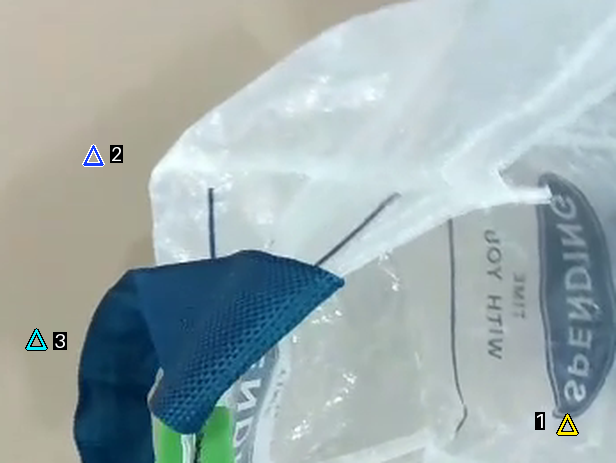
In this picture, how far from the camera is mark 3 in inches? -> 13.7 in
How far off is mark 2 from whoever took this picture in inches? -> 14.1 in
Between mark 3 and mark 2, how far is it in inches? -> 4.5 in
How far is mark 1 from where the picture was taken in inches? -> 12.3 in
